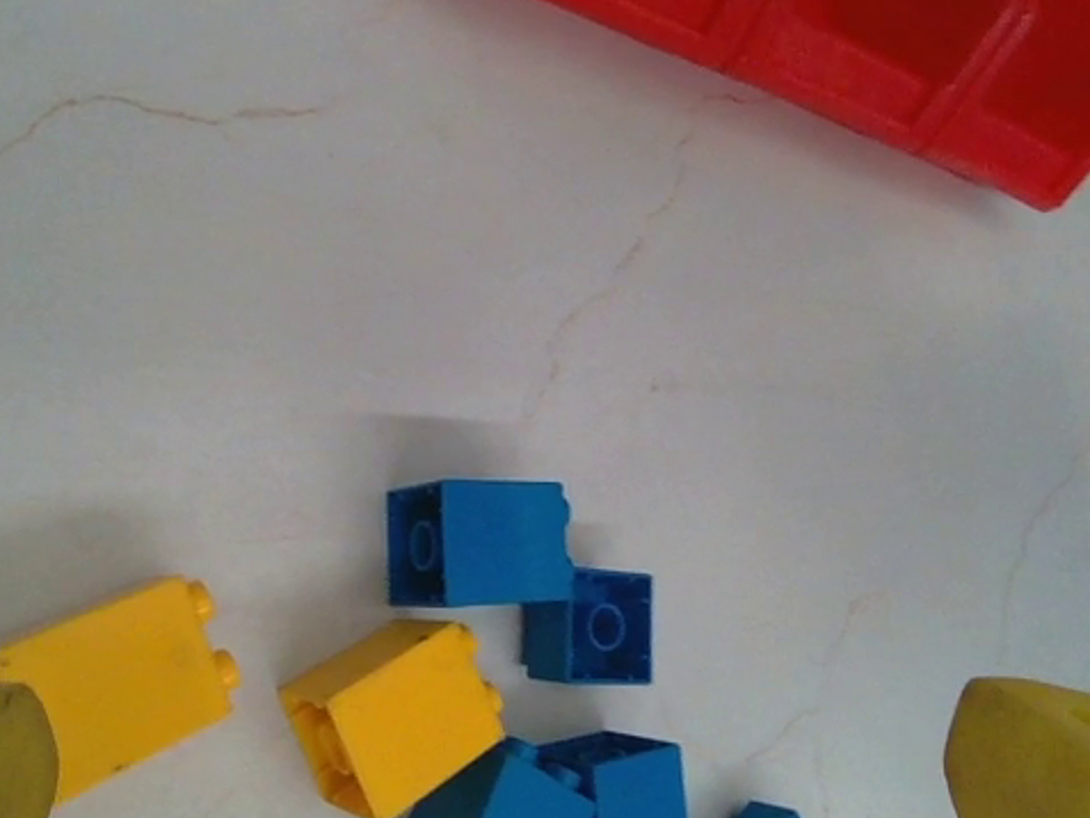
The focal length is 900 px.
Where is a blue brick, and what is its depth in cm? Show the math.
Location: (469, 542)
Opposite edges: (389, 542), (565, 542)
Size in the image = 565 − 389 = 176 px
Real size ≈ 4.8 cm
Depth = focal length × real size ÷ size in the image = 900 × 4.8 ÷ 176 = 24.5 cm
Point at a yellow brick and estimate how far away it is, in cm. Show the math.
Location: (398, 714)
Opposite edges: (311, 767), (475, 672)
Size in the image = √((475 − 311)² + (767 − 672)²) = 190 px
Real size ≈ 4.8 cm
Depth = focal length × real size ÷ size in the image = 900 × 4.8 ÷ 190 = 22.7 cm
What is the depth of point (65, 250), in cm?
21.6
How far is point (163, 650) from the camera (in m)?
0.182
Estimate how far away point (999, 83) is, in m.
0.431
